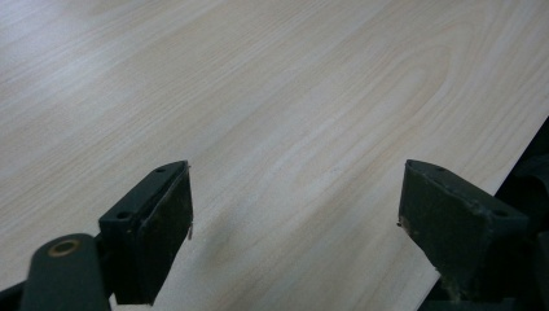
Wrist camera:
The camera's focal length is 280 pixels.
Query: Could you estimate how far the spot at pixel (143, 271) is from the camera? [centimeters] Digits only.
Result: 6.4
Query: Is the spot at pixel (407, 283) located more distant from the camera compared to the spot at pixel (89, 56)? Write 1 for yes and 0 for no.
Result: 0
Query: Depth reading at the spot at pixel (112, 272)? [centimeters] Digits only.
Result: 6.3
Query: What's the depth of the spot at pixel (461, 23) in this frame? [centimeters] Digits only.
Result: 17.9
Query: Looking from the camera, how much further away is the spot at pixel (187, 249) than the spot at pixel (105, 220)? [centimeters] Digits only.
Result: 5.4
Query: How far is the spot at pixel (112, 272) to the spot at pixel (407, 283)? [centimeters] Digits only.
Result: 10.3
